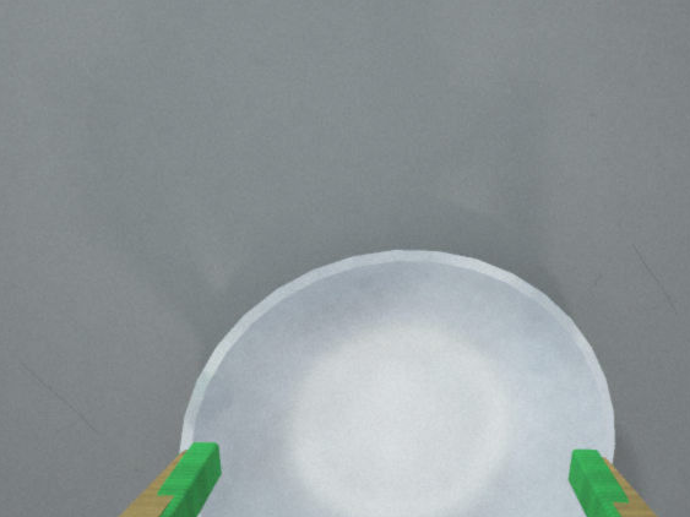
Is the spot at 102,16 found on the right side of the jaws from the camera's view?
nope
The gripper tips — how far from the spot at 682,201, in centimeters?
12.7 cm
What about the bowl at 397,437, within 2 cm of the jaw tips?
nope
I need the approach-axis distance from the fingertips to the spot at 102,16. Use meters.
0.042 m
